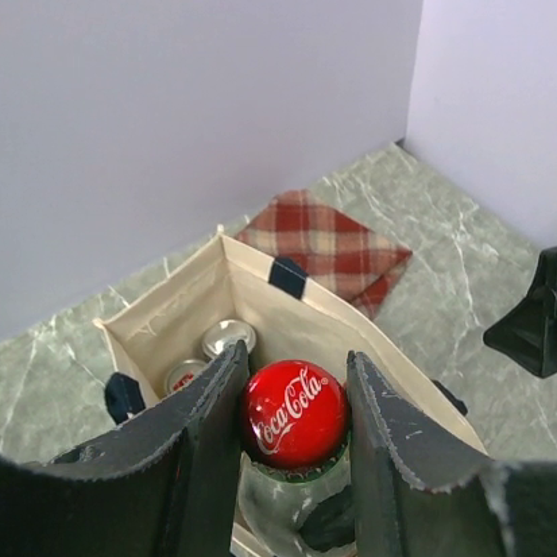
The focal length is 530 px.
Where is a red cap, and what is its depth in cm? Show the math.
Pixel: (297, 407)
Edge pixels: (243, 414), (348, 414)
Apparent span = 348 - 243 = 105 px
Physical span ≈ 1.9 cm
Depth = focal length × physical span / apparent span = 530 × 1.9 / 105 = 9.6 cm
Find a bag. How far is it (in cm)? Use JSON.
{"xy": [228, 281], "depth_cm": 53.0}
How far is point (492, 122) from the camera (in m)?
0.82
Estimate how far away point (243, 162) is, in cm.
80.1
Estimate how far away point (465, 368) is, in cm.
70.5
